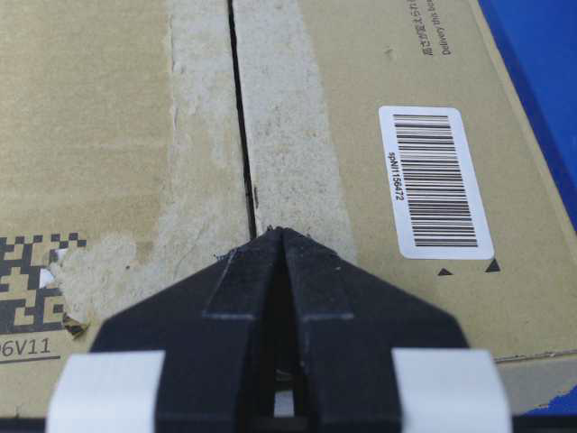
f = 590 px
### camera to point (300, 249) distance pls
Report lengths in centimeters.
~14.0 cm.

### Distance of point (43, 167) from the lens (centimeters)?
~18.1 cm.

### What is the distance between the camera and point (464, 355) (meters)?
~0.084 m.

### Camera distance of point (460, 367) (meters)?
~0.081 m.

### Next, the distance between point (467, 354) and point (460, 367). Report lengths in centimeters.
~0.4 cm.

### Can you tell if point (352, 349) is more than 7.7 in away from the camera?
No.

